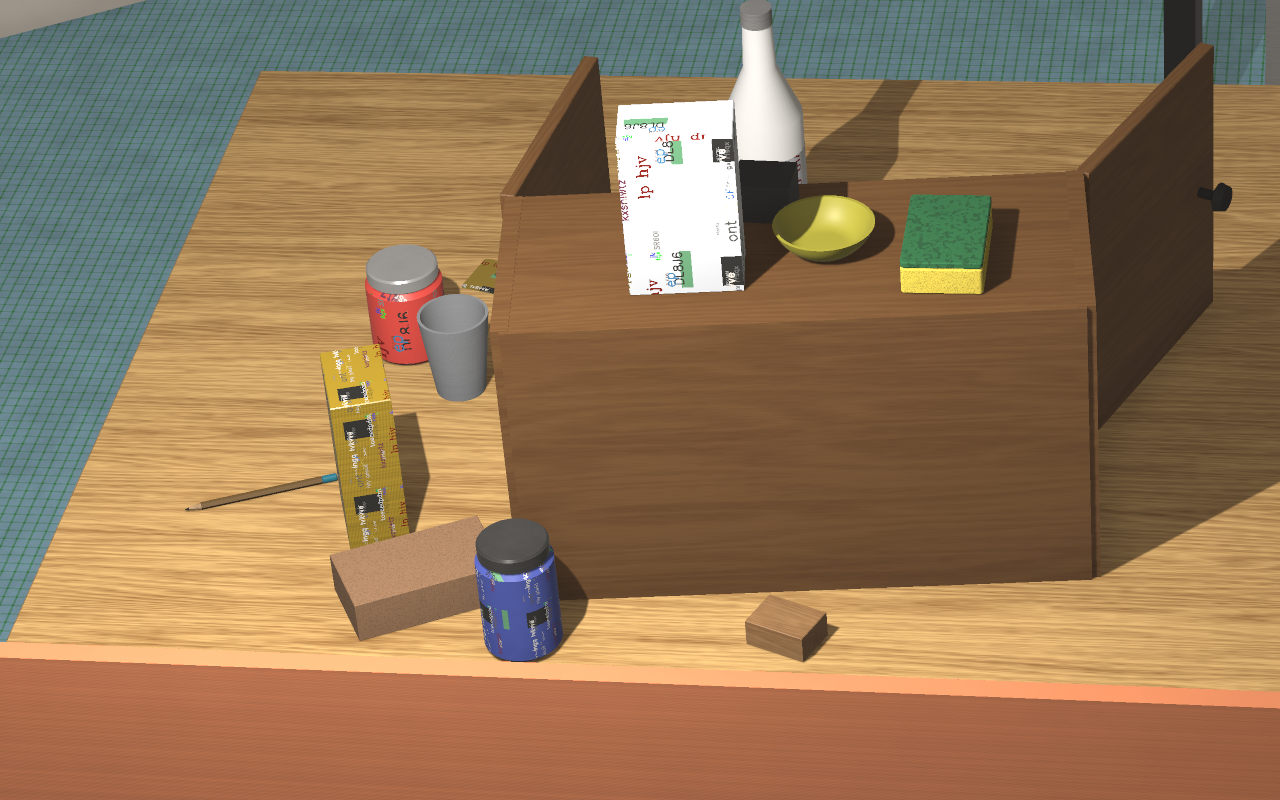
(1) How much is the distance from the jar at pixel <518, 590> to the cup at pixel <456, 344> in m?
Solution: 0.40 m
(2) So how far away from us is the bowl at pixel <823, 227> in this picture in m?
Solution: 3.58 m
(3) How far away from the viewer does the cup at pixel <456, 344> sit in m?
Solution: 3.87 m
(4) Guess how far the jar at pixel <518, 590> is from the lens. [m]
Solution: 3.53 m
